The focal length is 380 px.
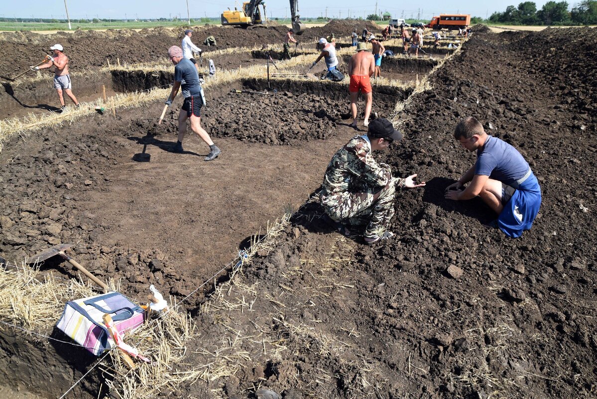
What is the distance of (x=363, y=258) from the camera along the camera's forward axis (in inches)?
152

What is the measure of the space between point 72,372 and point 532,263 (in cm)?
413

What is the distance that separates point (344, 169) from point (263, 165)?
3.10m

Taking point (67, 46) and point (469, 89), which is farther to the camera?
point (67, 46)

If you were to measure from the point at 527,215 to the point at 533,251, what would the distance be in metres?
0.36

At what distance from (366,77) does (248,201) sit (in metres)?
4.04

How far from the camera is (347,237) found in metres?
4.23

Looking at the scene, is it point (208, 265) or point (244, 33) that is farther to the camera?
point (244, 33)

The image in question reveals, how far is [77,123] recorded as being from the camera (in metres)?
7.51

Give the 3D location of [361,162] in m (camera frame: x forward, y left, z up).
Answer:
(3.69, -0.62, 0.36)

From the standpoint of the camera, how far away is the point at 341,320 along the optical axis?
314 cm

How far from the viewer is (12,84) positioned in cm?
1070

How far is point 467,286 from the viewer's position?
3.33 meters

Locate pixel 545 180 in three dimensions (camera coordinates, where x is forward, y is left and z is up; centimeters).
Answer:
(490, -321, 25)

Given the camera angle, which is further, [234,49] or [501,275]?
[234,49]

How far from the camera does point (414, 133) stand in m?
6.76

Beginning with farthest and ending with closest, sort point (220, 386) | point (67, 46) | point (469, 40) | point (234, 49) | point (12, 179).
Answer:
point (469, 40), point (234, 49), point (67, 46), point (12, 179), point (220, 386)

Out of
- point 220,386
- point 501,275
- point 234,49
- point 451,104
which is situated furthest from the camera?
point 234,49

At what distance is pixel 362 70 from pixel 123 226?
5.47 metres

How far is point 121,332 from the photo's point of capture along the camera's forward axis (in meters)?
2.83

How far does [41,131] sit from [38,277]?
4.13 meters

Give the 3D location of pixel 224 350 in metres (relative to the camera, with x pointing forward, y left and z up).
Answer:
(2.82, 0.55, -1.12)

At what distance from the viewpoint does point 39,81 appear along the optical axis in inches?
445
